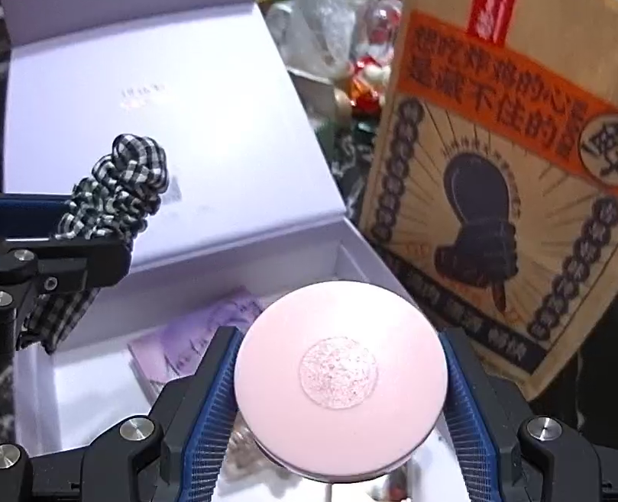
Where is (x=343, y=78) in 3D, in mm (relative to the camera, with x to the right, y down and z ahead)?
(33, -171, 443)

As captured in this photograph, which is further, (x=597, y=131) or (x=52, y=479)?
(x=597, y=131)

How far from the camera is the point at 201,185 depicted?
29.6 centimetres

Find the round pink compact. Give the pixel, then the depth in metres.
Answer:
(340, 371), 0.105 metres

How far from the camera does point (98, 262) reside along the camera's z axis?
16.0cm

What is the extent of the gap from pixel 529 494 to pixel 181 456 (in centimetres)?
5.8

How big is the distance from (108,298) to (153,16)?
24.0 centimetres

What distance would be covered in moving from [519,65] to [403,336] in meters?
0.14

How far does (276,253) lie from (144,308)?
9.3cm

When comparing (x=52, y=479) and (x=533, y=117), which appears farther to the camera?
(x=533, y=117)

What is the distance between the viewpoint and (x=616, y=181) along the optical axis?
17.1 centimetres

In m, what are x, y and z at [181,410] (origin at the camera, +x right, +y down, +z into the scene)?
(-0.025, 0.031, 0.085)

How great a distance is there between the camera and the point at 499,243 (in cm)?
23.3

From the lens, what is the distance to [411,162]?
9.91 inches

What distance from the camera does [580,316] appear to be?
0.700ft

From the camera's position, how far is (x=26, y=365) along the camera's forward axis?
0.746ft

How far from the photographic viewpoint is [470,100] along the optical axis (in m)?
0.21

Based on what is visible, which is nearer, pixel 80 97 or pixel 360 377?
pixel 360 377
